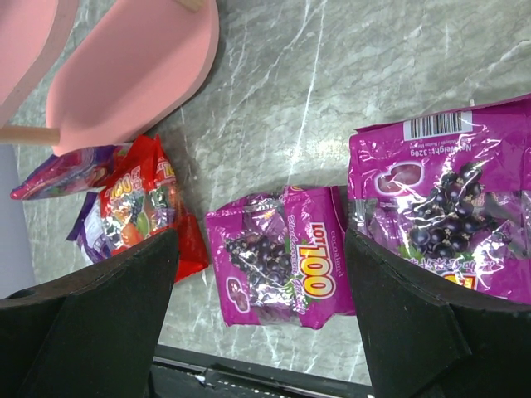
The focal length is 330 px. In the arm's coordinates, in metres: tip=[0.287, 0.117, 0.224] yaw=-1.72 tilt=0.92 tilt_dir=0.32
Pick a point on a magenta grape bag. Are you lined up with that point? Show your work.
Magenta grape bag: at (277, 245)
Where the gripper would land if lowered vertically: (360, 205)
Error right in the image ≈ -0.079 m
Error up in the image ≈ -0.042 m
Image right, in the arm's axes = (cos(yaw), sin(yaw)) = (cos(-1.72), sin(-1.72)) = (-0.149, -0.989)
Image up, in the arm's axes = (-sin(yaw), cos(yaw)) = (0.989, -0.149)
Move = error right × image right + error up × image up = -0.079 × (-0.149, -0.989) + (-0.042) × (0.989, -0.149) = (-0.030, 0.084) m
New position = tip + move = (0.287, 0.117) + (-0.030, 0.084) = (0.257, 0.201) m
Length of the move = √((-0.030)² + 0.084²) = 0.089 m
Lined up (within 0.02 m)? 0.089 ≥ 0.02, so no
